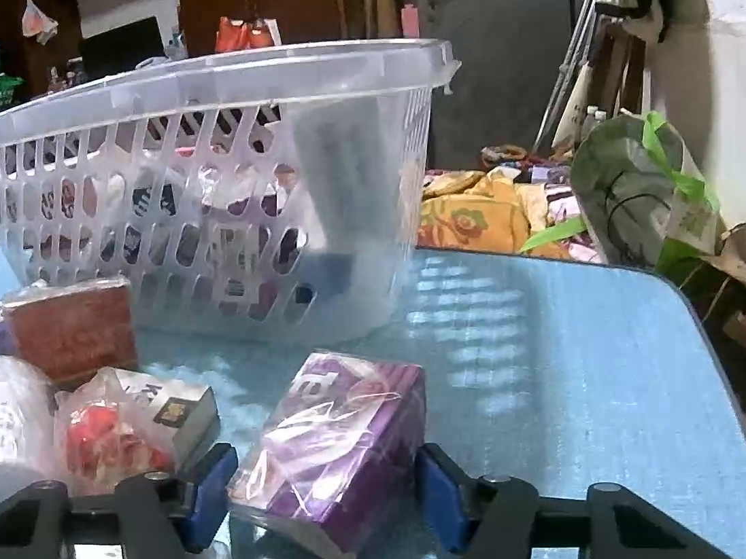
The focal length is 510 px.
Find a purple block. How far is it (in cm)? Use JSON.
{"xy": [338, 445], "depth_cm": 12.6}
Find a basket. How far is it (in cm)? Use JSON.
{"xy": [251, 188], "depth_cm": 19.8}
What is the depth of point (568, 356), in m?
0.22
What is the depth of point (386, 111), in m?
0.18
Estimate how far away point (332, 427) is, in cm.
13.3
